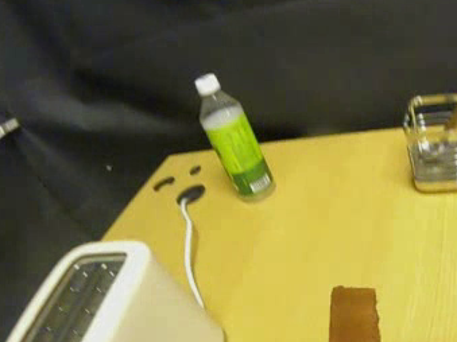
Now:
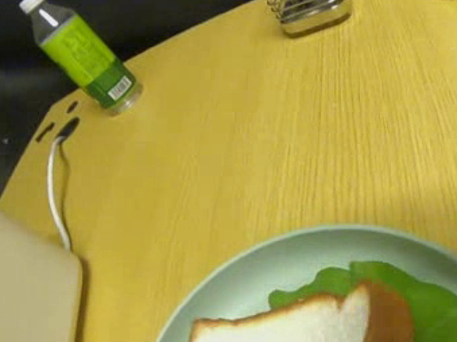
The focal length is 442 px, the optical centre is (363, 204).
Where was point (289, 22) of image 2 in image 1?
[420, 179]
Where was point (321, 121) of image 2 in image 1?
[437, 278]
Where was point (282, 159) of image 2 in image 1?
[404, 300]
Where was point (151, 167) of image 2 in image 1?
[288, 270]
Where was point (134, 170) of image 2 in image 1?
[270, 266]
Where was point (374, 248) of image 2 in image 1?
out of view
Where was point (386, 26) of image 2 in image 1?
out of view
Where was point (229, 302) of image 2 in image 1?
out of view
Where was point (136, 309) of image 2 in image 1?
out of view
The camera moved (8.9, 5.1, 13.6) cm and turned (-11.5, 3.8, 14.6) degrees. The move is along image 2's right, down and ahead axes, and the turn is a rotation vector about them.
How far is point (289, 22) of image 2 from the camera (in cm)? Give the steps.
Same point in image 1: (420, 179)
Lens distortion: too large to triangulate
Estimated depth: about 41.2 cm
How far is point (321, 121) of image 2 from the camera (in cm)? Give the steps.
Same point in image 1: (437, 278)
Lens distortion: too large to triangulate
Estimated depth: about 33.4 cm
